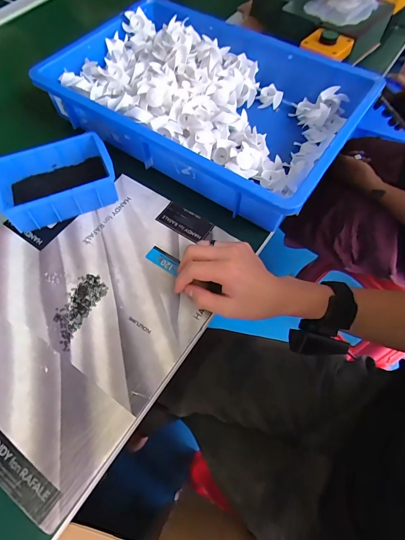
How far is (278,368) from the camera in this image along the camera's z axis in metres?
0.482

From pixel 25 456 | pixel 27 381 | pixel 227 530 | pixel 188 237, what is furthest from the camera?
pixel 227 530

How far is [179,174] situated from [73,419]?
31.8cm

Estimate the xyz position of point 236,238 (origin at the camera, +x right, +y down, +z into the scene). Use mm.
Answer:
(43, -42, 416)

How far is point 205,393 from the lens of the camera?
0.451m

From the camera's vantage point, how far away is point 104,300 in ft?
1.222

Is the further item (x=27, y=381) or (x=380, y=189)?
(x=380, y=189)

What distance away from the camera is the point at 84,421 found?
1.023 ft

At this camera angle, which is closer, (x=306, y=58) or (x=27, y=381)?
(x=27, y=381)

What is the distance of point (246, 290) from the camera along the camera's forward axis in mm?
339

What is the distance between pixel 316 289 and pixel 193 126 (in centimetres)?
25.7

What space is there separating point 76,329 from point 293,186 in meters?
0.320

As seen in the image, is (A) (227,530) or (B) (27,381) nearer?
(B) (27,381)

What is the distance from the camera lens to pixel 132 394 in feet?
1.070

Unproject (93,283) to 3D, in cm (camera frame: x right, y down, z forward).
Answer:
(-13.2, 1.6, 38.2)

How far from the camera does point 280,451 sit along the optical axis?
0.446 m

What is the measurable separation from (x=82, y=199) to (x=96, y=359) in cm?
19.9

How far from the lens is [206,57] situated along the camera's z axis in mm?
501

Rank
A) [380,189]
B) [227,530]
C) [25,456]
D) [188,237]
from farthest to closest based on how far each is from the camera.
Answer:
[380,189]
[227,530]
[188,237]
[25,456]

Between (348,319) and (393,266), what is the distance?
1.135ft

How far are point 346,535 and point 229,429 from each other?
17.2 centimetres

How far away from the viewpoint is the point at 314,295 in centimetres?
37.1

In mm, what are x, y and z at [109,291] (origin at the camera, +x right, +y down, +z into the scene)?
(-112, 25, 379)
